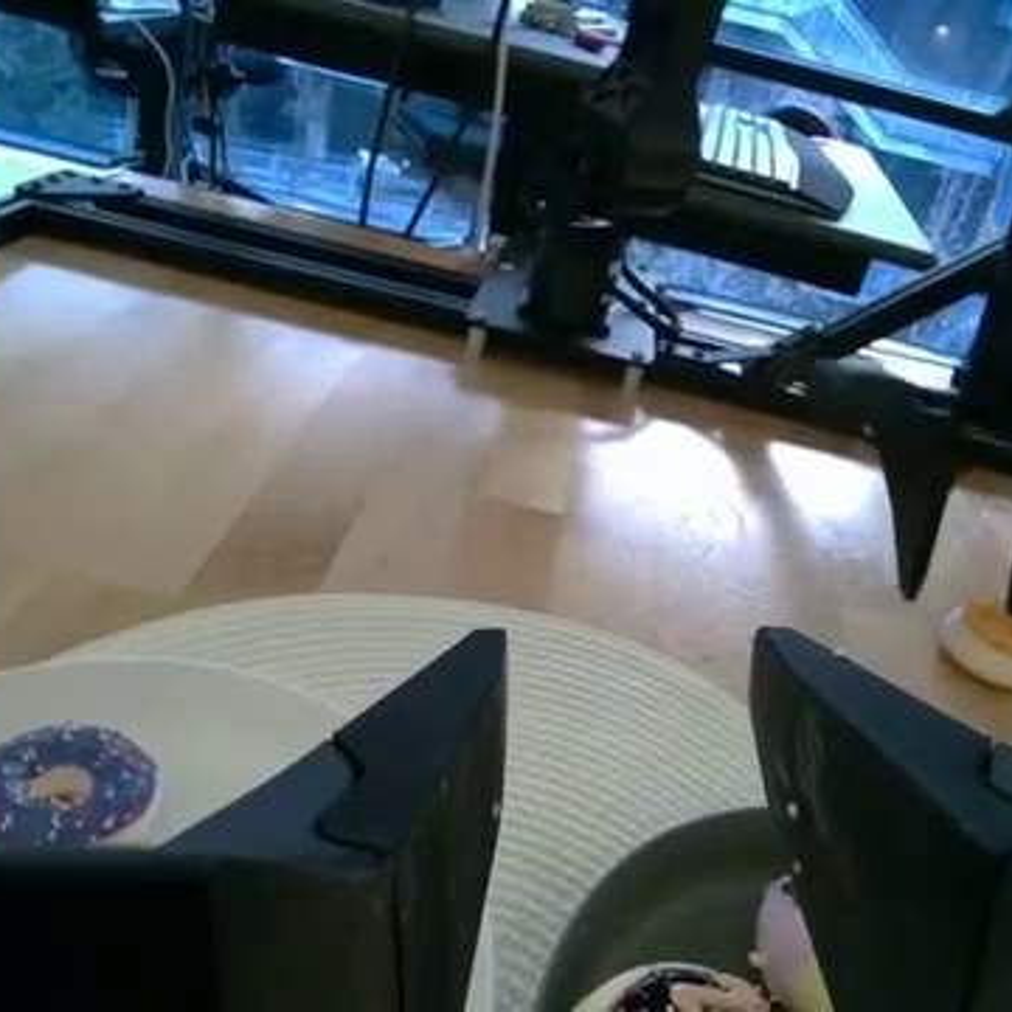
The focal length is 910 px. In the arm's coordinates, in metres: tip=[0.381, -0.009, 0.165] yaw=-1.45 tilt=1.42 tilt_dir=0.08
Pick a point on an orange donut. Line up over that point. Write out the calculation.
Orange donut: at (999, 645)
Where the gripper would land: below the image
Gap right in the image ≈ 0.224 m
Gap up in the image ≈ 0.242 m
Image right, in the arm's axes = (cos(yaw), sin(yaw)) = (cos(-1.45), sin(-1.45)) = (0.121, -0.993)
Image up, in the arm's axes = (-sin(yaw), cos(yaw)) = (0.993, 0.121)
Move = gap right * image right + gap up * image up = 0.224 * (0.121, -0.993) + 0.242 * (0.993, 0.121) = (0.267, -0.193) m
Target = tip + move = (0.381, -0.009) + (0.267, -0.193) = (0.648, -0.202) m
Length of the move = sqrt(0.267^2 + (-0.193)^2) = 0.329 m
Lined up to begin with (within 0.02 m)? 0.329 >= 0.02, so no
